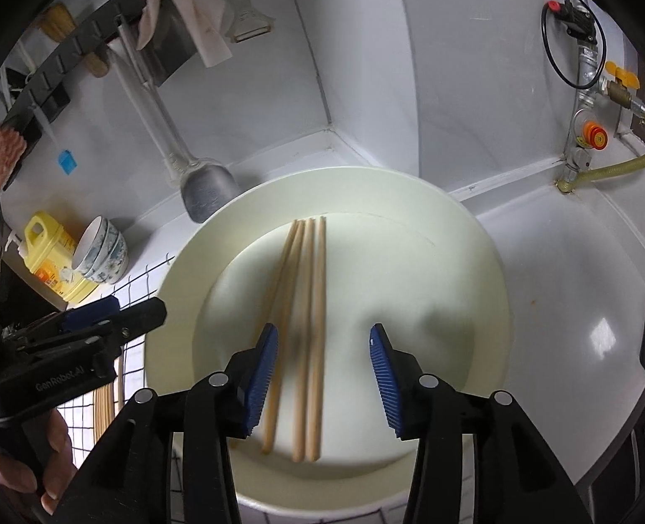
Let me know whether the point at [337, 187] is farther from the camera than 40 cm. Nope
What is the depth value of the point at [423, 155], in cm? Roughly 20.5 cm from the viewpoint.
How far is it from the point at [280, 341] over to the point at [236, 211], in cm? Straight line: 14.4 cm.
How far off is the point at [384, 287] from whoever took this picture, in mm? About 219 mm.
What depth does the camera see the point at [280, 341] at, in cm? About 21.1 cm.
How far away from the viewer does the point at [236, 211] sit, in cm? The depth is 26.2 cm.
